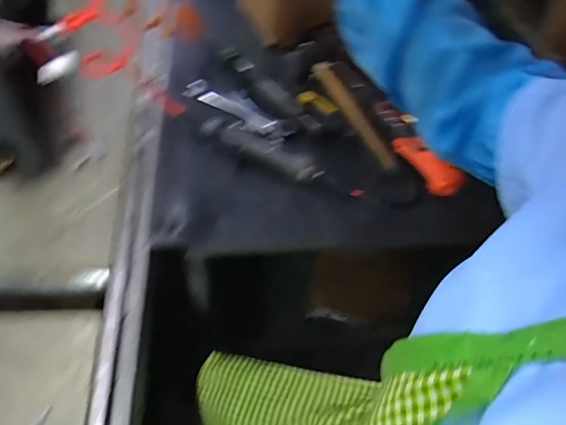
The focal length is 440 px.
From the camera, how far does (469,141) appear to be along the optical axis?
1.358 feet

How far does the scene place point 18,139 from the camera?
0.543 metres

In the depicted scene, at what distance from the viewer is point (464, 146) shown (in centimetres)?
42.4

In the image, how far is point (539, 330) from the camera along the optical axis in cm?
23.4

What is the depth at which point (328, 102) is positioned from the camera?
0.708 meters

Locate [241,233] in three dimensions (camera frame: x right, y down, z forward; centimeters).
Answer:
(-5.6, 2.8, 60.4)

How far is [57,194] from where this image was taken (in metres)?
0.645

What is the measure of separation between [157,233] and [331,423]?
1.044 feet

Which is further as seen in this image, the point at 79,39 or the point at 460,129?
the point at 79,39

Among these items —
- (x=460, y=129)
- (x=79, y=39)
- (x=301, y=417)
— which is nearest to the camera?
(x=460, y=129)

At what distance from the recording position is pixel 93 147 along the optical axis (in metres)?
0.663

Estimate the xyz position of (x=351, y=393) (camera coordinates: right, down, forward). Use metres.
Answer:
(0.090, 0.236, 0.584)

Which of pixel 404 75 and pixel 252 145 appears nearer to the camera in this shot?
pixel 404 75

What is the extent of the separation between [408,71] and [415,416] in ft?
1.020

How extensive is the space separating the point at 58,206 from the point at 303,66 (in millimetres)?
447

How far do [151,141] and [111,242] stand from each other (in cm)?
18.4

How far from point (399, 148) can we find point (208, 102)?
31.3cm

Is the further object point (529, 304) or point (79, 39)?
point (79, 39)

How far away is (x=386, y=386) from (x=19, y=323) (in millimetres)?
418

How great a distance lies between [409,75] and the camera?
1.433 feet

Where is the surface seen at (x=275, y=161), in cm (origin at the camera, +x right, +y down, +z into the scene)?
(-1.1, -7.4, 64.2)

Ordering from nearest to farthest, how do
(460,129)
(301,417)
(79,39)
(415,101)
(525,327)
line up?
(525,327)
(460,129)
(415,101)
(301,417)
(79,39)

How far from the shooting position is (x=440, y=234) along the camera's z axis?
628mm
